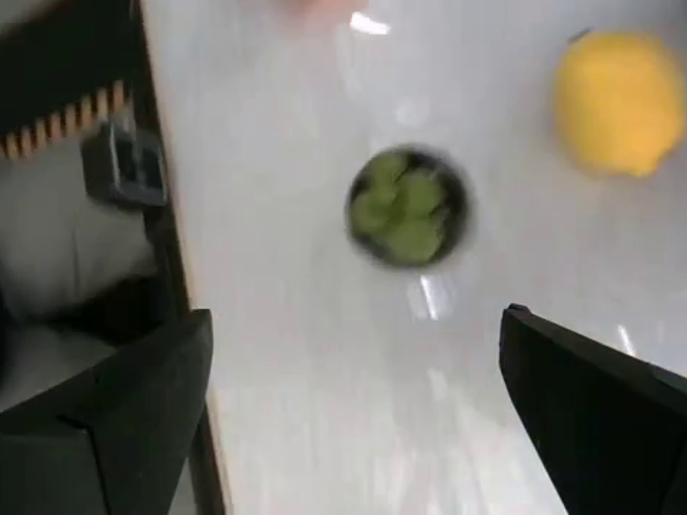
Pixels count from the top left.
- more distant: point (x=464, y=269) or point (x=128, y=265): Point (x=128, y=265).
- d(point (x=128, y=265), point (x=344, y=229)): 41.9 cm.
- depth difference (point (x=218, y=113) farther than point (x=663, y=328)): 8.4 cm.
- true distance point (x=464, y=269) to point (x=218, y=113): 19.3 cm.
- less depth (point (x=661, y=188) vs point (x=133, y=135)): Point (x=661, y=188).
